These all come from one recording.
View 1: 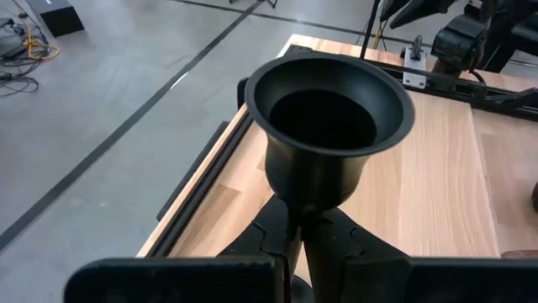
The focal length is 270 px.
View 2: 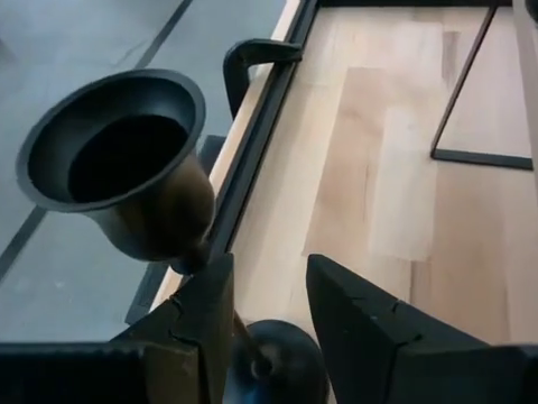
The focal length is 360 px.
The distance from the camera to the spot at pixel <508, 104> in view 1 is fifty-eight centimetres.
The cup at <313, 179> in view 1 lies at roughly seven centimetres from the camera.
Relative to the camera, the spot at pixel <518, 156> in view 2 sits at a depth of thirty centimetres.
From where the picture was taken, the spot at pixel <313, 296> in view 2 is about ten centimetres away.
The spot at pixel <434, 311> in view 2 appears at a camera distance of twenty-four centimetres.
